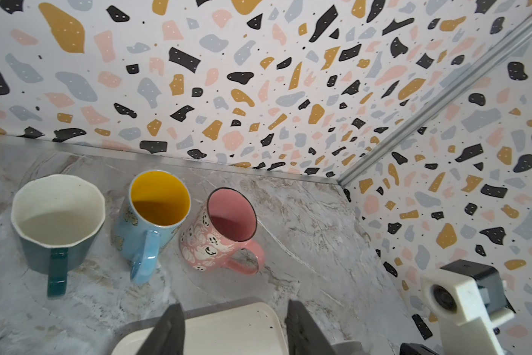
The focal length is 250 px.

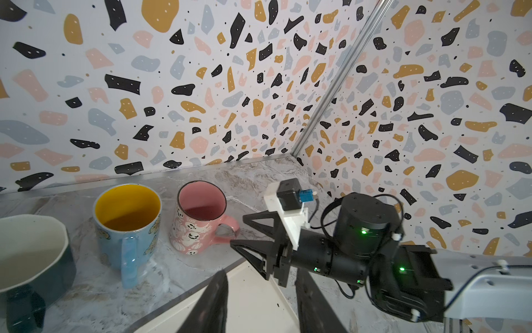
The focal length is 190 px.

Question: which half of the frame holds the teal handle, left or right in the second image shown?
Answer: left

